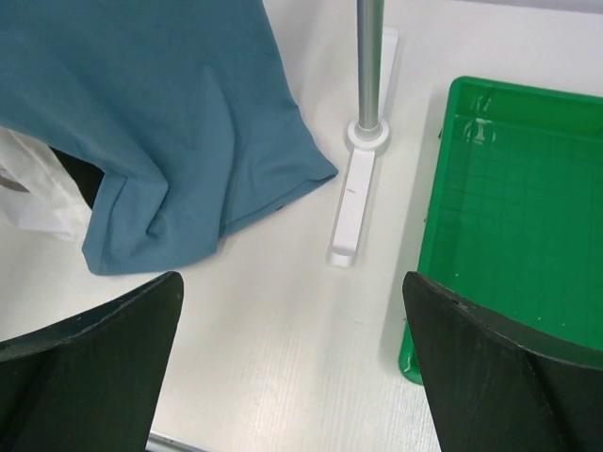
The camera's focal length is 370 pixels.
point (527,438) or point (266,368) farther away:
point (266,368)
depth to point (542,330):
0.411 m
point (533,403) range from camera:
0.069 m
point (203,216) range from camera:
0.458 m
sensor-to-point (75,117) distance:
0.347 m
